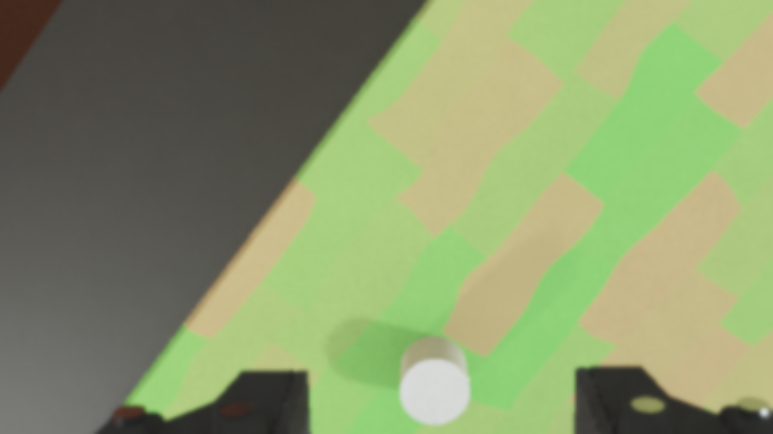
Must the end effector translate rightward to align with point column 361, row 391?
no

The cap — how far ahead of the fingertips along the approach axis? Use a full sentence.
The remaining forward travel before the fingers are even with the cap is 0.172 meters.

